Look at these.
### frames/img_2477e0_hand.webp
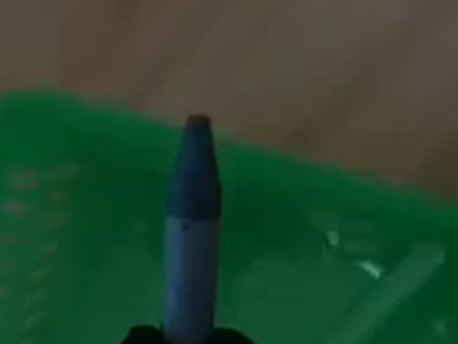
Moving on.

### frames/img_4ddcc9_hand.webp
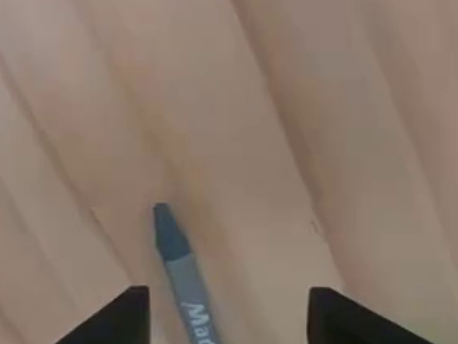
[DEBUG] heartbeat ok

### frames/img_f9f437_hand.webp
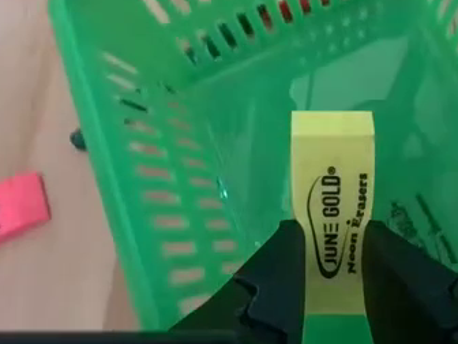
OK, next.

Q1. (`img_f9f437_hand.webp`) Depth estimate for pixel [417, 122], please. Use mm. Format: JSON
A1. {"answer_mm": 136}

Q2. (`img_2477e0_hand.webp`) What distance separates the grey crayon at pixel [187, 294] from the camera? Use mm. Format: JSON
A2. {"answer_mm": 102}

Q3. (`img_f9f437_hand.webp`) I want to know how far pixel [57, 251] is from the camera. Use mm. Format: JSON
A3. {"answer_mm": 172}

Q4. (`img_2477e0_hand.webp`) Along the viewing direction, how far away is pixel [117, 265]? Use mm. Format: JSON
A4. {"answer_mm": 197}

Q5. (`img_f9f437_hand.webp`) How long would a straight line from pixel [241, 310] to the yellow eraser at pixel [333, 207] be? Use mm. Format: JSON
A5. {"answer_mm": 43}

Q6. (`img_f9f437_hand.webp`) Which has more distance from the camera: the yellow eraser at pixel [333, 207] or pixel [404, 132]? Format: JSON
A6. {"answer": "pixel [404, 132]"}

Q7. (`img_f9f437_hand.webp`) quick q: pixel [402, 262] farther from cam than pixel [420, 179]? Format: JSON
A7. {"answer": false}

